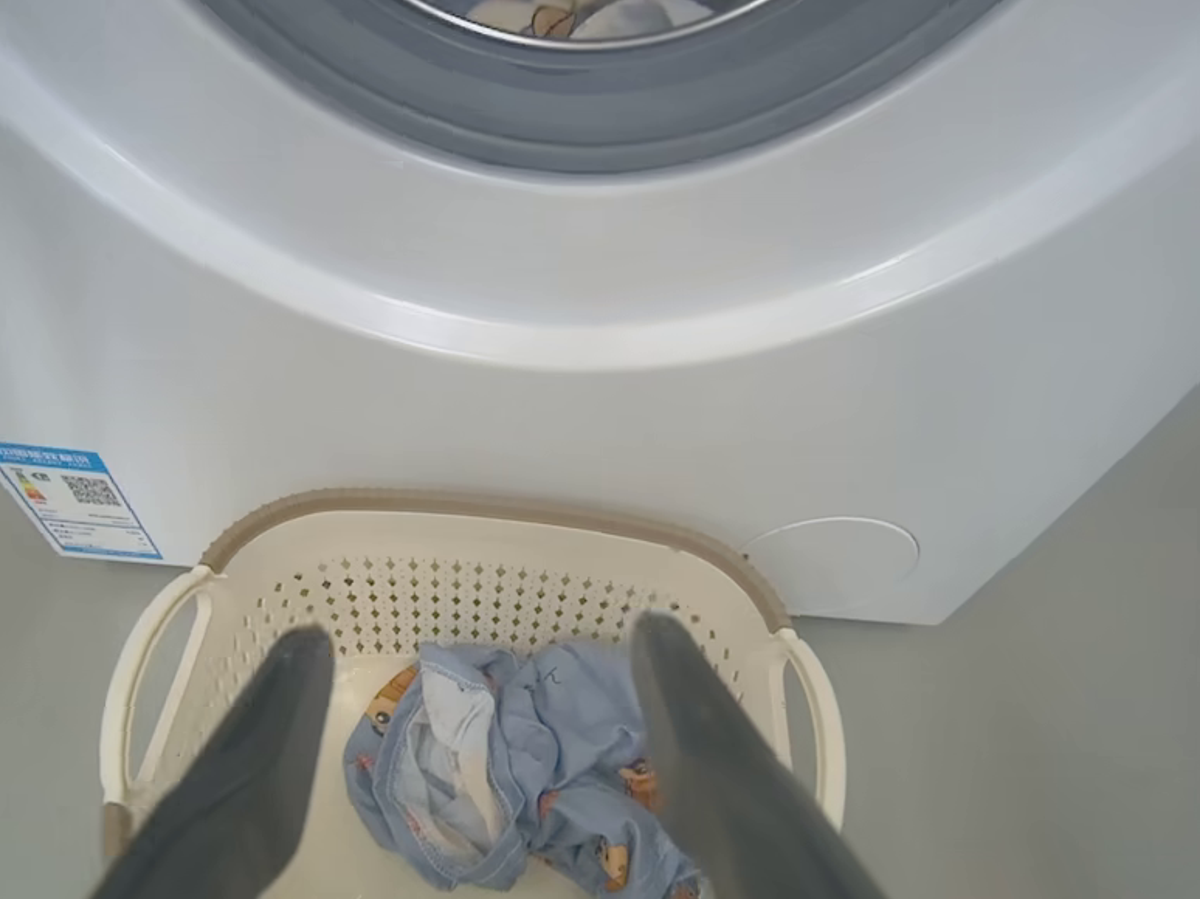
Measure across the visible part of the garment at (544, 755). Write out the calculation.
Real size ≈ 12.9 cm
Opposite edges: (503, 888), (579, 644)
Apparent size = √((579 - 503)² + (888 - 644)²) = 256 px
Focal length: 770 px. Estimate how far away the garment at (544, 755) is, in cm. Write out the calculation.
Distance from the camera = focal length · real size / apparent size = 770 · 12.9 / 256 = 38.8 cm
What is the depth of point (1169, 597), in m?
0.53
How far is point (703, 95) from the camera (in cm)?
24.6
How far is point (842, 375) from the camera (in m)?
0.32
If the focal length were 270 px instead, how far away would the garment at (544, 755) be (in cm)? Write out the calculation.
Distance from the camera = focal length · real size / apparent size = 270 · 12.9 / 256 = 13.6 cm
